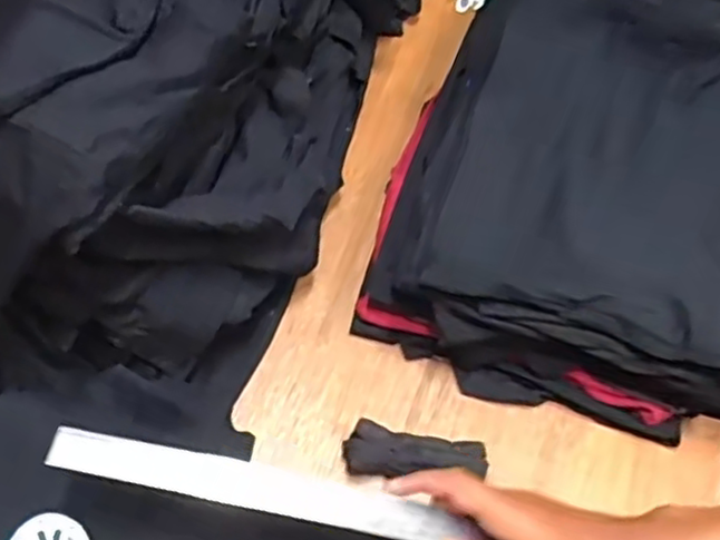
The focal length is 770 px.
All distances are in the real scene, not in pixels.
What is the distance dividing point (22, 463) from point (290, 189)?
34.6cm

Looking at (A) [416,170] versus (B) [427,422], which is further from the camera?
(A) [416,170]

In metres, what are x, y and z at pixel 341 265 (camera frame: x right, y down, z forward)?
(-0.021, -0.004, 0.828)

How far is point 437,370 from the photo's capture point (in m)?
0.771

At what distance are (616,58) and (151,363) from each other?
61.2 cm

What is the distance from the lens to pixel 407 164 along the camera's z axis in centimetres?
84.5

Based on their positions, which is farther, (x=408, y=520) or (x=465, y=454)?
(x=465, y=454)

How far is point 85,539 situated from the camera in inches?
21.42

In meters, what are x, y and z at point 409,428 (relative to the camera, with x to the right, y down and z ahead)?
(0.047, 0.154, 0.740)

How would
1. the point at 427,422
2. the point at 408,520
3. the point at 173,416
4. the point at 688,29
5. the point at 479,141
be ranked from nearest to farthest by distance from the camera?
the point at 408,520 < the point at 173,416 < the point at 427,422 < the point at 479,141 < the point at 688,29

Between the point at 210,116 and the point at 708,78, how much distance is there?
592 millimetres

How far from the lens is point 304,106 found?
80.1 cm

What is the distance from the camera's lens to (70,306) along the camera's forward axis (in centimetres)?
61.6

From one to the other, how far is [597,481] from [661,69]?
0.468m

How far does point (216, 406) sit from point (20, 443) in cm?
17.4

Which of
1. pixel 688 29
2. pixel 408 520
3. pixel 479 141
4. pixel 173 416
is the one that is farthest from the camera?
pixel 688 29

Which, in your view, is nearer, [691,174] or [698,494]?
[698,494]

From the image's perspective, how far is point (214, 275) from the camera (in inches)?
26.60

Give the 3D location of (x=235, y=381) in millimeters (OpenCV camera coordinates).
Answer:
(-117, 105, 708)

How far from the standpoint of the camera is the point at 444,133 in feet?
2.775

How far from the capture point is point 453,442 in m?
0.714

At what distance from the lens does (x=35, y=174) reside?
1.658 feet

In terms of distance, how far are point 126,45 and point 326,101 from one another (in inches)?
12.38
